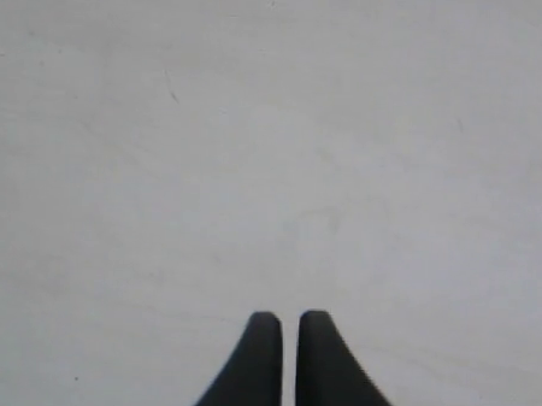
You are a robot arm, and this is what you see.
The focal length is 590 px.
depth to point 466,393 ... 34.3 cm
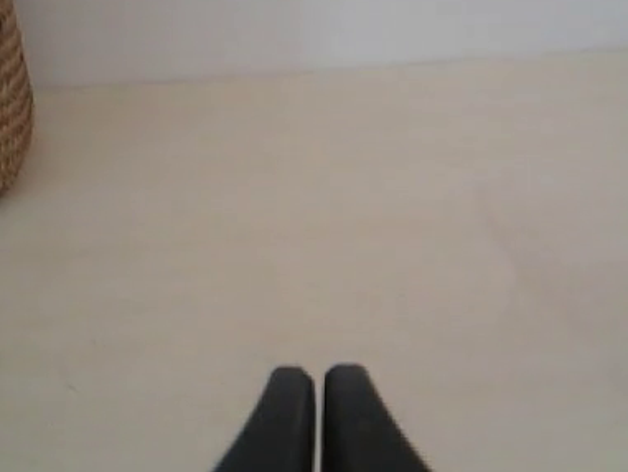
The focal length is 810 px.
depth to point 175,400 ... 37.4 cm
